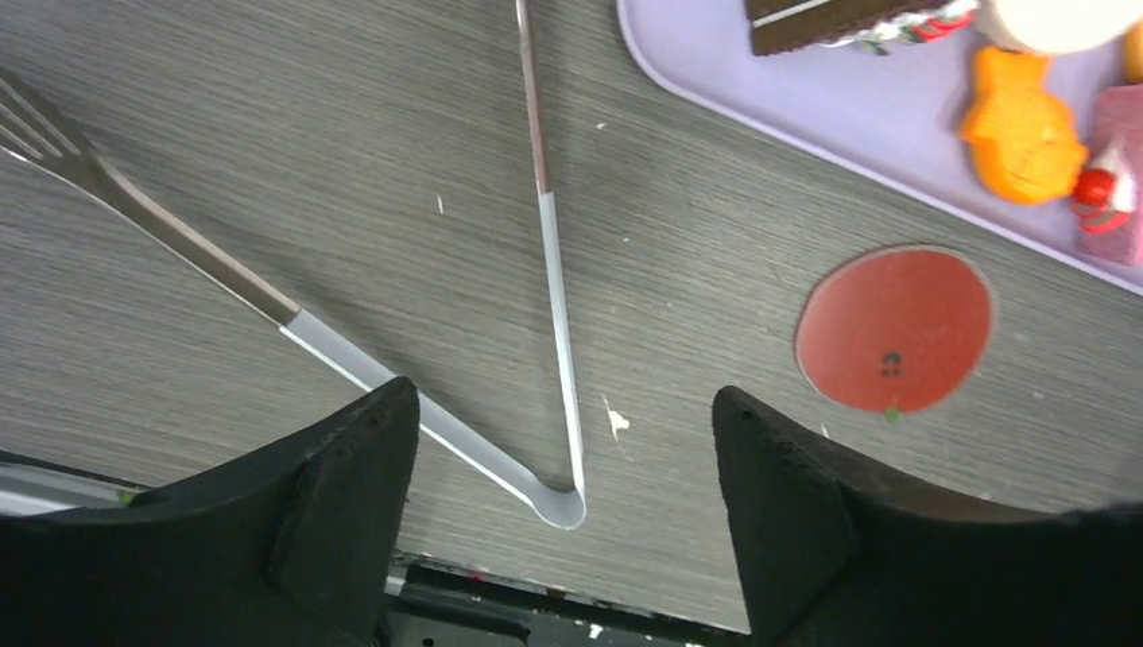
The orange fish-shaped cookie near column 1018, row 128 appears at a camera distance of 8.3in.
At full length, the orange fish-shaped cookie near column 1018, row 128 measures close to 2.5in.
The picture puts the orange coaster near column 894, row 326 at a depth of 10.0in.
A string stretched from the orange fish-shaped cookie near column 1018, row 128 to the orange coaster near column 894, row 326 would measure 3.4in.
